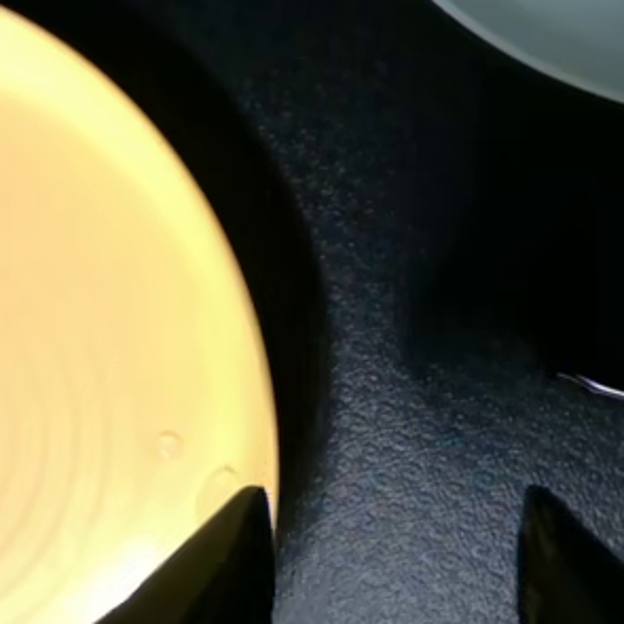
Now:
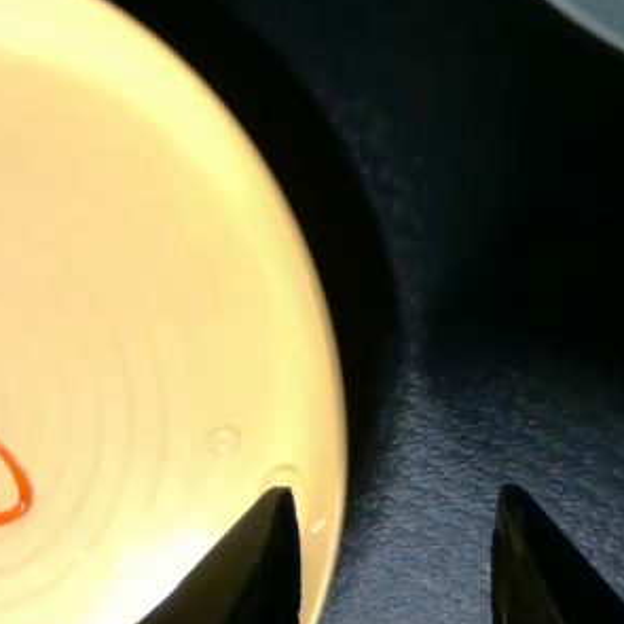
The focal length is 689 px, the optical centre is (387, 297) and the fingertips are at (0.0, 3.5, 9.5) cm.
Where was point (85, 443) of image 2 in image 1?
[32, 454]
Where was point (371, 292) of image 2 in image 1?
[304, 297]
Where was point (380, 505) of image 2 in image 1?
[319, 502]
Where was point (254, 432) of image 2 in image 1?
[195, 437]
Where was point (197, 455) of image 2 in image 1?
[141, 462]
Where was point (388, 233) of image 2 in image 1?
[316, 237]
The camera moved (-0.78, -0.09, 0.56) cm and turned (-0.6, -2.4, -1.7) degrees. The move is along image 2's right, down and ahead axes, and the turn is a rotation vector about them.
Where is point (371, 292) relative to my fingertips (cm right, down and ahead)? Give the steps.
Match in image 1: (304, 297)
Lens distortion: small
With the camera's turn undone = (304, 297) rotated by (0.6, 2.4, 1.7) degrees = (333, 288)
Disparity in x = 333 - 371 = -38 px
Pixels from centre = 333 - 387 = -54 px
Depth = (focal length * move right - pixels from centre * move ahead) / disparity = (689 * (-0.78) - (-54) * 0.56) / (-38) = (-537.42 - (-30.24)) / (-38) = -507.18 / (-38) = 13.3 cm
Right of the camera = (x - centre x) * depth / focal length = (371 - 387) * 13.3 / 689 = -0.3 cm
Down from the camera = (y - centre y) * depth / focal length = (292 - 297) * 13.3 / 689 = -0.1 cm
Offset = (right, down, depth) - fingertips = (-0.3, -0.1, 13.3) - (0.0, 3.5, 9.5) = (-0.3, -3.6, 3.8) cm
Is that point where the fingertips would close? no
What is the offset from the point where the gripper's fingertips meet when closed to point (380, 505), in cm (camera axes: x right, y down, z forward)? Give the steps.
Match in image 1: (319, 502)
Lens distortion: small
With the camera's turn undone = (319, 502) rotated by (0.6, 2.4, 1.7) degrees = (342, 492)
Disparity in x = 342 - 380 = -38 px
Pixels from centre = 342 - 387 = -45 px
Depth = (focal length * move right - pixels from centre * move ahead) / disparity = (689 * (-0.78) - (-45) * 0.56) / (-38) = (-537.42 - (-25.2)) / (-38) = -512.22 / (-38) = 13.5 cm
Right of the camera = (x - centre x) * depth / focal length = (380 - 387) * 13.5 / 689 = -0.1 cm
Down from the camera = (y - centre y) * depth / focal length = (505 - 297) * 13.5 / 689 = 4.1 cm
Offset = (right, down, depth) - fingertips = (-0.1, 4.1, 13.5) - (0.0, 3.5, 9.5) = (-0.1, 0.6, 4.0) cm
Is that point where the fingertips would close? no
